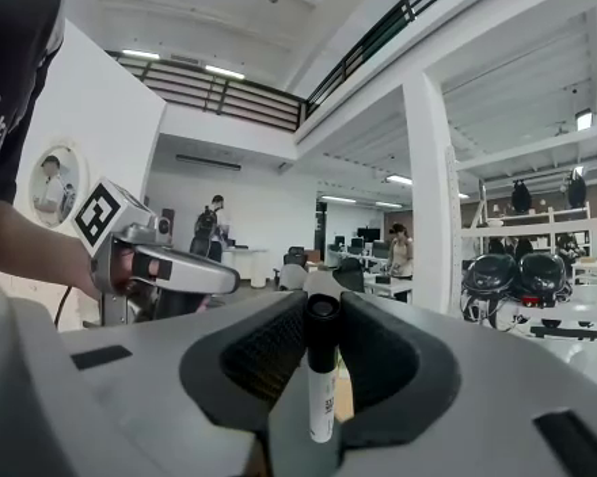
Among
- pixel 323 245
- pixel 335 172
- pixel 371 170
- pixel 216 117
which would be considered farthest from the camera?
pixel 323 245

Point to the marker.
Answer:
(319, 389)

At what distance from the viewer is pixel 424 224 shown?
116.5 cm

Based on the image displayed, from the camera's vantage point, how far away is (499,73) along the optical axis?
3.049ft

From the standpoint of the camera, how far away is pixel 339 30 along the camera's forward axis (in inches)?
112.74

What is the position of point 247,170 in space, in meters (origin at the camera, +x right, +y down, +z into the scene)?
(-1.105, -1.420, 4.152)

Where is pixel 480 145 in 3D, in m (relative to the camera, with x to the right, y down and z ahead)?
(2.938, -1.385, 2.308)

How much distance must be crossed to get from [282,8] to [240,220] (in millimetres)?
4948

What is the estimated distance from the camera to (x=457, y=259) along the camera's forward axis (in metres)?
1.05

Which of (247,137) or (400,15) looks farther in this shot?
(247,137)

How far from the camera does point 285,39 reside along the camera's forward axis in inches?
152.24

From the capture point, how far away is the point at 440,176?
41.05 inches

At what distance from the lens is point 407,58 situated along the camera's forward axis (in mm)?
1103

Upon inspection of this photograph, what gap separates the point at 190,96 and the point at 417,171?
354.0 cm

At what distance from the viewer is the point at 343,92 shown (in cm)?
183.7

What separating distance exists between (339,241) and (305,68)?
451.9 cm

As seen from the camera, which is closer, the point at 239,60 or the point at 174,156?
the point at 174,156

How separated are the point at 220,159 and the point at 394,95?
3.52 m
